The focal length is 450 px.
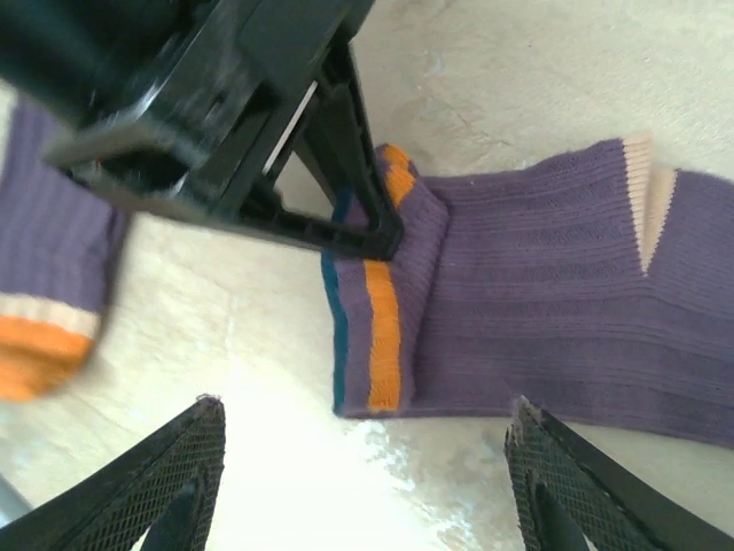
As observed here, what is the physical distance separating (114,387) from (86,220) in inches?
3.16

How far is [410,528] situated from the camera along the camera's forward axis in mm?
161

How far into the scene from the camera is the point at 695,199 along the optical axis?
16.4cm

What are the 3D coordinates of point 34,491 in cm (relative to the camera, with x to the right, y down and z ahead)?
(-14.8, 9.8, 20.1)

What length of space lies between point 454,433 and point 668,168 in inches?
5.02

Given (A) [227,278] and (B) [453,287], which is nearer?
(B) [453,287]

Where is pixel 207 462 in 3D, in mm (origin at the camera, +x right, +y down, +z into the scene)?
(-30, 37, 87)

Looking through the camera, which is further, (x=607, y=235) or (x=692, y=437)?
(x=607, y=235)

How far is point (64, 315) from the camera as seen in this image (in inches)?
8.17

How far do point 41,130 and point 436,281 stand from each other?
221mm

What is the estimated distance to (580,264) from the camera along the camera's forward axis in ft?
0.551

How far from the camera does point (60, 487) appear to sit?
0.652 ft

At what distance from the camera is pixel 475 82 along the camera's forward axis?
0.196 m

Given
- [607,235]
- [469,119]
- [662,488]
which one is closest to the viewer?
[662,488]

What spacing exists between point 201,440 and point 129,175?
0.066 metres

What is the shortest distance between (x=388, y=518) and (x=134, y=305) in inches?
5.75

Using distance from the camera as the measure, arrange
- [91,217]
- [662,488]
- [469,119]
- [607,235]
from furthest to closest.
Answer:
[91,217] → [469,119] → [607,235] → [662,488]

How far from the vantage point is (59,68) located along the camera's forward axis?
75 mm

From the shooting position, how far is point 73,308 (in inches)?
8.14

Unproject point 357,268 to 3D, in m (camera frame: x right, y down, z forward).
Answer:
(-0.003, -0.002, 0.161)

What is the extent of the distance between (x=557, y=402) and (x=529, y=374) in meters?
0.013

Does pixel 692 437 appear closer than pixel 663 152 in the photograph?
Yes

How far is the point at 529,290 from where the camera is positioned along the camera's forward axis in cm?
17.0
